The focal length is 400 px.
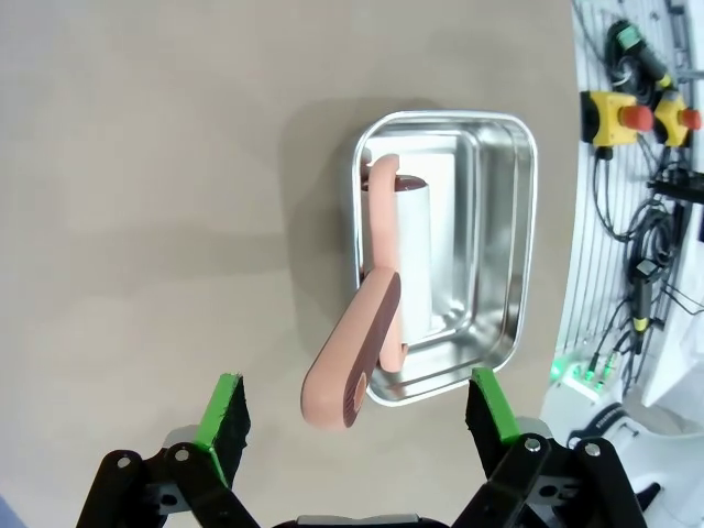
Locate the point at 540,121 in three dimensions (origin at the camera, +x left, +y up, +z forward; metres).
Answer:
(-0.159, 0.124, 0.293)

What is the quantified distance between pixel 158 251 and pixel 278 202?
81mm

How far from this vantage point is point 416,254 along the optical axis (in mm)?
237

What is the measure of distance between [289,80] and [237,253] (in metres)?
0.112

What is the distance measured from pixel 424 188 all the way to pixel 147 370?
217mm

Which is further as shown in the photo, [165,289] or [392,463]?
[392,463]

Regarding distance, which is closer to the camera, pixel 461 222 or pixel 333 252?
pixel 333 252

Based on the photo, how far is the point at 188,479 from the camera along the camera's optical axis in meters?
0.085

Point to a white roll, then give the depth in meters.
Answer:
[415, 259], 0.237 meters

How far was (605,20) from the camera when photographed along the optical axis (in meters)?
0.456

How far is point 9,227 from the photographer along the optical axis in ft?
0.607

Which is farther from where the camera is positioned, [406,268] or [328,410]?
[406,268]

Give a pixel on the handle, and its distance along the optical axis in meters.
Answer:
(354,364), 0.138 meters

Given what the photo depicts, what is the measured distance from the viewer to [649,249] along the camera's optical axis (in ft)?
2.082

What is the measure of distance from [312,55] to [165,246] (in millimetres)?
149

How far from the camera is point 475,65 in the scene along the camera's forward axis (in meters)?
0.258

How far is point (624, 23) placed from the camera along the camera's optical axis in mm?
441

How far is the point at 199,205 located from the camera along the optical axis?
228 millimetres

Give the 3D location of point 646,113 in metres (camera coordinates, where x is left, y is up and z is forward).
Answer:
(-0.398, 0.210, 0.403)
